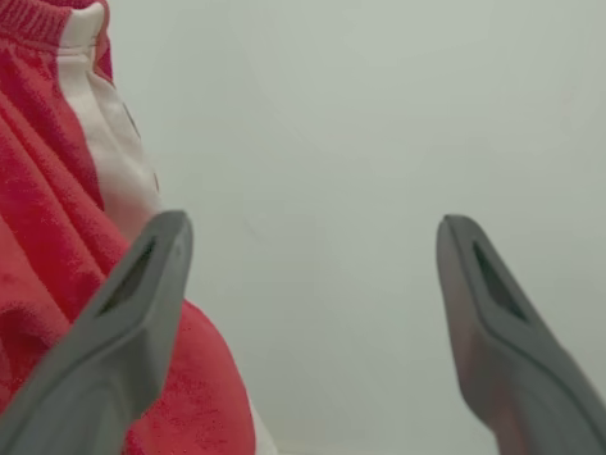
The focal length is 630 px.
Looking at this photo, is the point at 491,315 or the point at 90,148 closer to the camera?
the point at 491,315

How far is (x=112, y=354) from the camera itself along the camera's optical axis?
0.082 m

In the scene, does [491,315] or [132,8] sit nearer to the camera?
[491,315]

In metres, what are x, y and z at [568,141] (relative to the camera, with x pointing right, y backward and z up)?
(0.224, -0.521, 0.073)

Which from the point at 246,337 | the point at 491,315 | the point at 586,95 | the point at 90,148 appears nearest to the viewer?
the point at 491,315

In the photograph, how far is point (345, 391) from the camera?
0.709m

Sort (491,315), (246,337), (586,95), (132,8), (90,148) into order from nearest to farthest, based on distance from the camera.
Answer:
(491,315)
(90,148)
(586,95)
(132,8)
(246,337)

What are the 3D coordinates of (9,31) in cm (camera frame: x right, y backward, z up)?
(-9.6, -20.0, 6.3)

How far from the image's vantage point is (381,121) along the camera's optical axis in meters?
0.569

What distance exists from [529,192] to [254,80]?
10.89 inches

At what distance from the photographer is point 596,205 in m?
0.536

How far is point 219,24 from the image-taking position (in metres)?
0.582

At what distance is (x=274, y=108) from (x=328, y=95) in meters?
0.057

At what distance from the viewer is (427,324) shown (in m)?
0.638

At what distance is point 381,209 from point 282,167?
0.350 feet

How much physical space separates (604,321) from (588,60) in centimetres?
24.3

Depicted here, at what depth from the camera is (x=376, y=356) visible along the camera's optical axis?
677mm

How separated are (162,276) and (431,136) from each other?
0.491 metres

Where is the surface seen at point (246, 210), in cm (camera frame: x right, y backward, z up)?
(-6.2, -65.3, 1.7)

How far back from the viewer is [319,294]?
0.667 metres

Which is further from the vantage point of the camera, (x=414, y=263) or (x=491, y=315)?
(x=414, y=263)

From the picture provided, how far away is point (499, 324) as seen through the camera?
3.28 inches

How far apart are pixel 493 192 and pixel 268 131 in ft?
0.730
